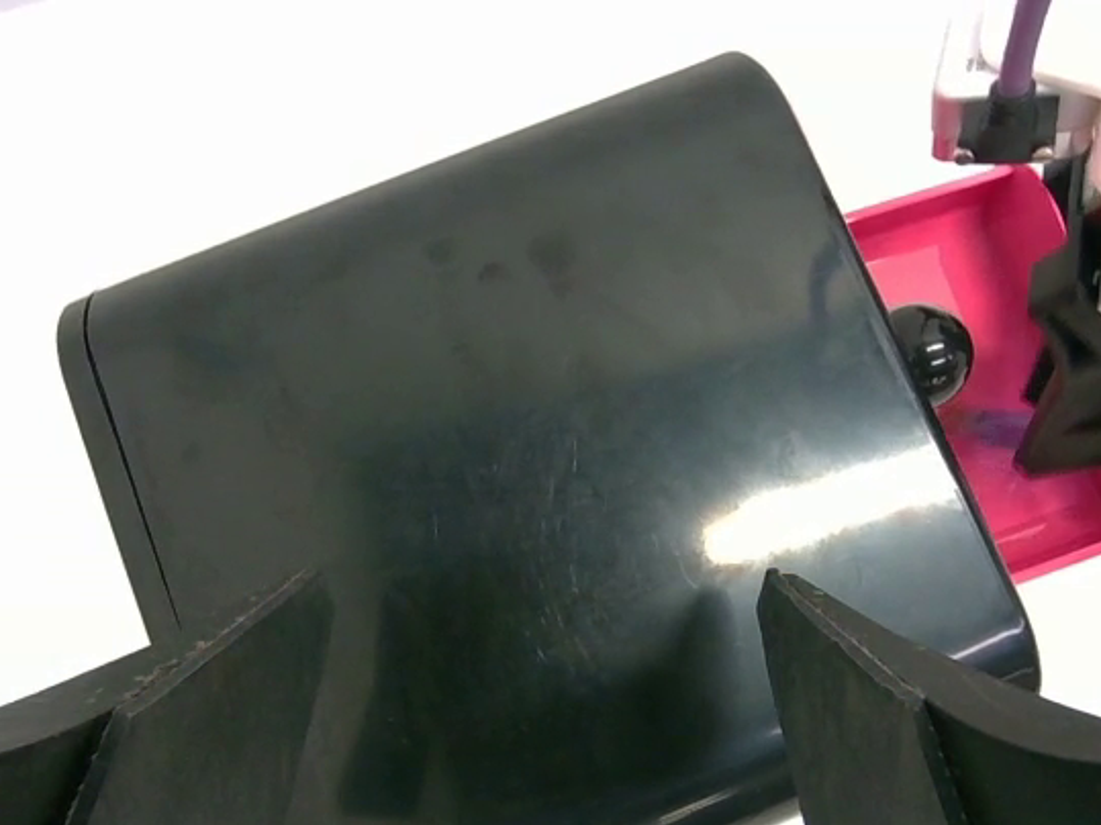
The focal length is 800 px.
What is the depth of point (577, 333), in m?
0.190
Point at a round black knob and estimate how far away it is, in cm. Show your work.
Location: (934, 352)
Edge pixels: (916, 305), (958, 391)
Size in the image = √((958 - 916)² + (391 - 305)²) = 96 px
Physical size ≈ 2.6 cm
Depth = focal length · physical size / size in the image = 800 · 2.6 / 96 = 21.7 cm
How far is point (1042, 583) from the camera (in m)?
0.362
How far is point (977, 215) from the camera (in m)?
0.372
